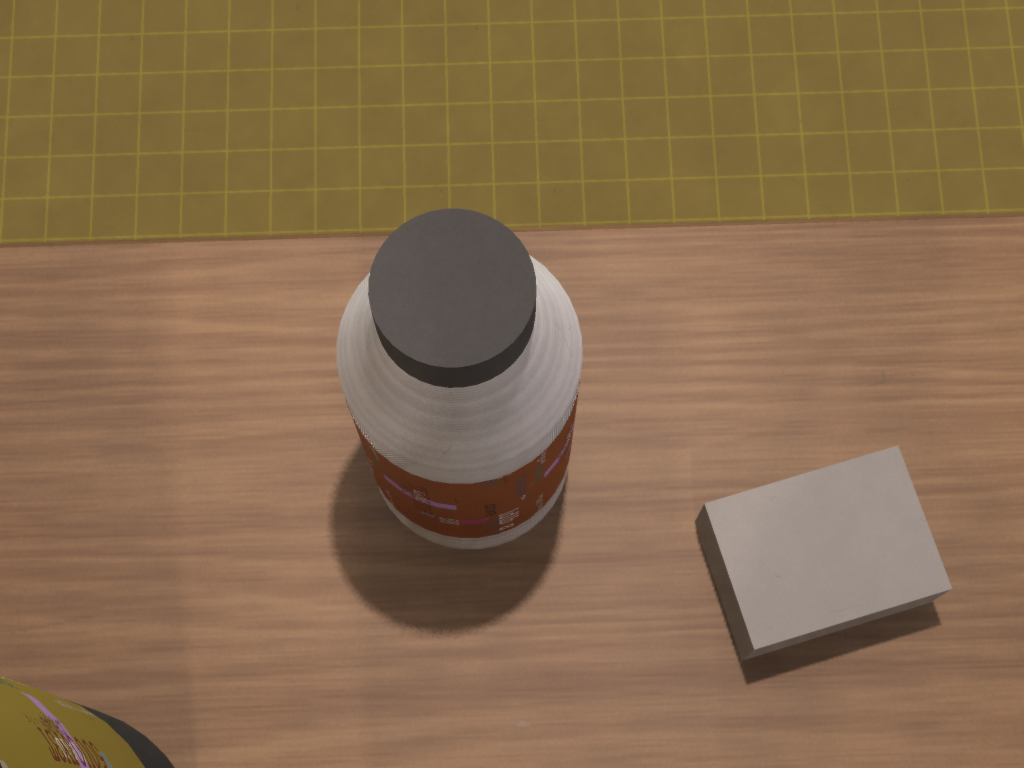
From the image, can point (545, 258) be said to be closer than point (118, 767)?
No

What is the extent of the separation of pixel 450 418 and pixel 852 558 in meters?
0.12

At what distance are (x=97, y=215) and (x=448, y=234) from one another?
1.03m

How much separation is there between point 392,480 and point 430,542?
0.176 ft

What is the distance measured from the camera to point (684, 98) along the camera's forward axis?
1.30 meters

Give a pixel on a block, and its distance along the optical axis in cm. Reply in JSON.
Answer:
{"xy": [821, 552], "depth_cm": 38.3}

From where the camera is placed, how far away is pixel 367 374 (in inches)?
12.46

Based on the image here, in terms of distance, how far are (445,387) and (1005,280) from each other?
0.610 ft

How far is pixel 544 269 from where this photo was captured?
1.091 feet

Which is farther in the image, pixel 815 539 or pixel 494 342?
pixel 815 539

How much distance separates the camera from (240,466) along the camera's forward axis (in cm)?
41.2

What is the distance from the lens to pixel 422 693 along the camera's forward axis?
0.40 meters

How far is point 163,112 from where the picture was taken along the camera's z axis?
1.30 metres

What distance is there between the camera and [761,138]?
1289 millimetres

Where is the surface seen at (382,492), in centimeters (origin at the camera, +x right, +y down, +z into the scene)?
(-3.1, 2.6, 39.8)

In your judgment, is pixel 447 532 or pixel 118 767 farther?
pixel 447 532

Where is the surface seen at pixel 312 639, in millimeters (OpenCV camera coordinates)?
(-48, 62, 400)

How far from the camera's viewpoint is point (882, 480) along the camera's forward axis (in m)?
0.39
